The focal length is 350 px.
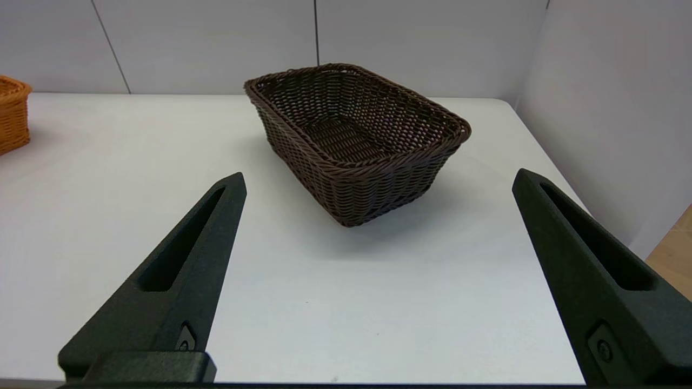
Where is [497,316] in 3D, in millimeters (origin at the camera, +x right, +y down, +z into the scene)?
(126, 99, 293)

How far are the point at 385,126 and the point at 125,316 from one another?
0.474 m

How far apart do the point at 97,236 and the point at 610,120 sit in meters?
0.611

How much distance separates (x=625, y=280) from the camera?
80 mm

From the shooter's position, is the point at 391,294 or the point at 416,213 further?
the point at 416,213

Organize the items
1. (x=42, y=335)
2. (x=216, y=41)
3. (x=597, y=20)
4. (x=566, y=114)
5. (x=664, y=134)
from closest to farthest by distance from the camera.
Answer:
(x=42, y=335) < (x=664, y=134) < (x=597, y=20) < (x=566, y=114) < (x=216, y=41)

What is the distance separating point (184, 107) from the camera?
2.110 ft

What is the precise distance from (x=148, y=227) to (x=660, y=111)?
0.556m

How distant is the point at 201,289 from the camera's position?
8.5 cm

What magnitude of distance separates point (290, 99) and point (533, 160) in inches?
14.34

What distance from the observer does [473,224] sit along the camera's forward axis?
383mm

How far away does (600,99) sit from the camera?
440 mm

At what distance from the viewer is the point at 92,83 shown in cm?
68.9

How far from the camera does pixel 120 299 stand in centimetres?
7.2

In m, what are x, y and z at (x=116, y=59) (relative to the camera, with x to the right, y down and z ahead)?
(-0.437, -0.263, 0.654)

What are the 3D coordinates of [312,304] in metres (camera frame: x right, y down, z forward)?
(-0.031, 0.093, 0.306)

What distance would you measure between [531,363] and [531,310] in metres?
0.050

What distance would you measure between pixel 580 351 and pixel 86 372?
0.105 m

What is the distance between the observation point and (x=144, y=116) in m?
0.617

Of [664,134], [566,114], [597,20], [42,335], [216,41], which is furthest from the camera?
[216,41]

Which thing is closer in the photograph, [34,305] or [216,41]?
[34,305]

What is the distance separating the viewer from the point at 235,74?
2.181 ft
